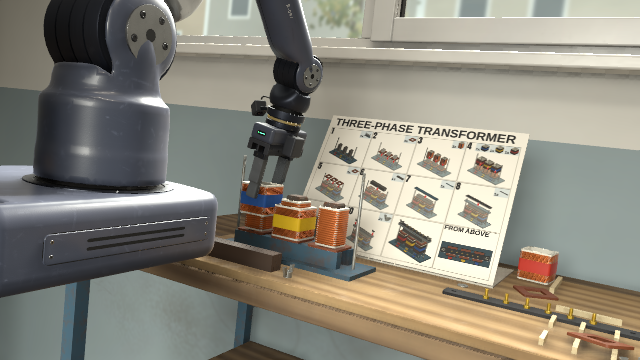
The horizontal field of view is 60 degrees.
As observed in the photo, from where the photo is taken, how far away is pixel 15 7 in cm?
215.3

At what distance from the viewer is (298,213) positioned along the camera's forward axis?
958mm

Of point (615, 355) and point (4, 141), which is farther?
point (4, 141)

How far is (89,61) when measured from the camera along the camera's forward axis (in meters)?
0.594

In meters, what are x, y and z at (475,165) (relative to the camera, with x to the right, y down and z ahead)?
(0.294, -0.027, 1.059)

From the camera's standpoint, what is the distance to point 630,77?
1.131 m

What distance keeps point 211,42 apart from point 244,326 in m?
0.885

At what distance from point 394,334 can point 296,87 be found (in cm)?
44.7

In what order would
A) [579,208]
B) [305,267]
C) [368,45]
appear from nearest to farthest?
[305,267] → [579,208] → [368,45]

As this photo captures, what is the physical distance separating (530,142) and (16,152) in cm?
188.8

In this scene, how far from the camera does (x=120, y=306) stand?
1.893 meters

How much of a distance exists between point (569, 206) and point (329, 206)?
0.572 meters

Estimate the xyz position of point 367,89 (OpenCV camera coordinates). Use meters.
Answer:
(0.121, -0.230, 1.422)

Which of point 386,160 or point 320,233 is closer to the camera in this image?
point 320,233

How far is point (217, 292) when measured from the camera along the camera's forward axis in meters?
0.890

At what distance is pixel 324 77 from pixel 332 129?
297mm

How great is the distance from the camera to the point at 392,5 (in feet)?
4.760

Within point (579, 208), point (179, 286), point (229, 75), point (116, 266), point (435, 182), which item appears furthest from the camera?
point (179, 286)

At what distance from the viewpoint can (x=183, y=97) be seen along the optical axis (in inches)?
68.22

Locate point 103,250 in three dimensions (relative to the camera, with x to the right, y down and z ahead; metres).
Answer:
(-0.206, 0.067, 0.533)

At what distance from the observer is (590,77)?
116.8 centimetres

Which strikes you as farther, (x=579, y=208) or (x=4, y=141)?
(x=4, y=141)

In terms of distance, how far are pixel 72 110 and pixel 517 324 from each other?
0.619m
